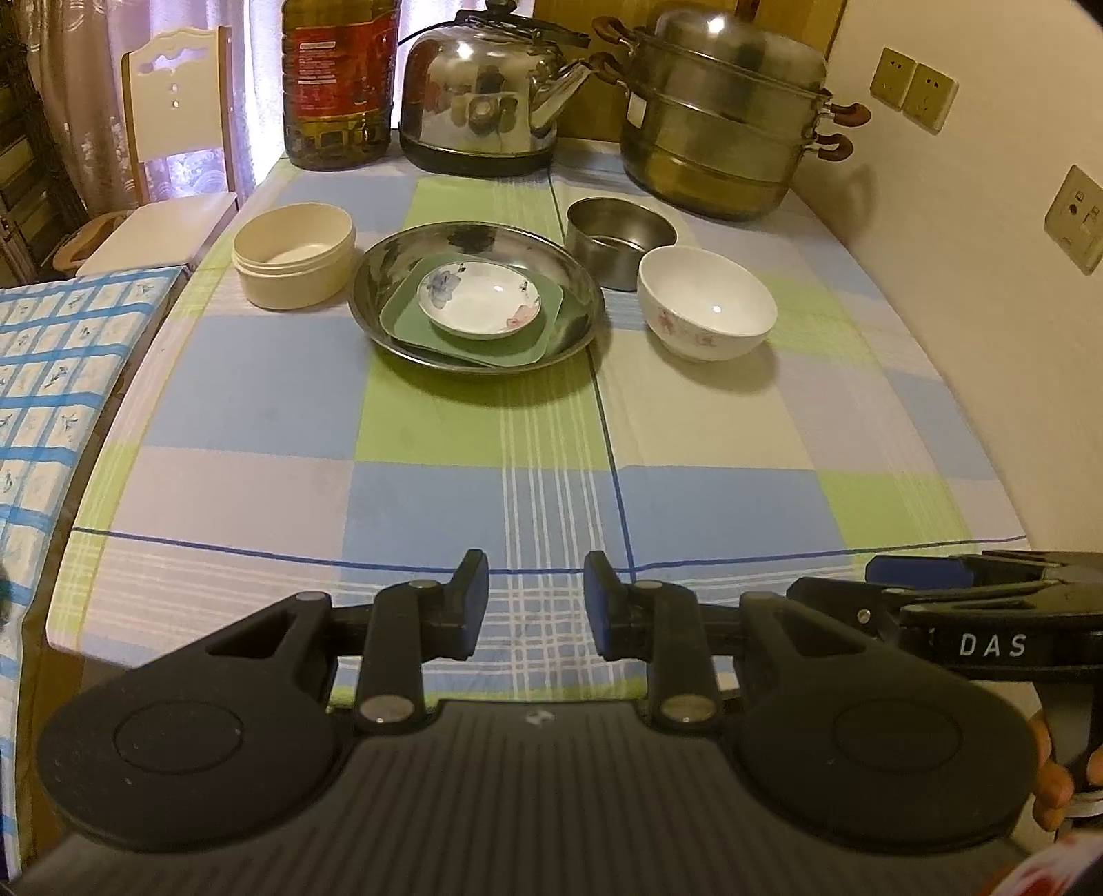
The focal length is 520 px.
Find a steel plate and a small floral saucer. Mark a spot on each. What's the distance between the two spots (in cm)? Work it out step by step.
Steel plate: pixel (580, 283), depth ≈ 44.9 cm
Small floral saucer: pixel (480, 300), depth ≈ 44.1 cm
Gap across the image ≈ 9.1 cm
Depth gap = 44.9 − 44.1 = 0.8 cm
Straight-line distance = √(gap across the image² + depth gap²) = √(9.1² + 0.8²) = 9.1 cm
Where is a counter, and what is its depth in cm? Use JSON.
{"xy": [483, 428], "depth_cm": 36.1}
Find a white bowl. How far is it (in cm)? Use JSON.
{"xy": [707, 304], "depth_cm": 43.9}
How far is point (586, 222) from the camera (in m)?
0.518
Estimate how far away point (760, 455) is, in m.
0.378
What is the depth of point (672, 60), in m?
0.491
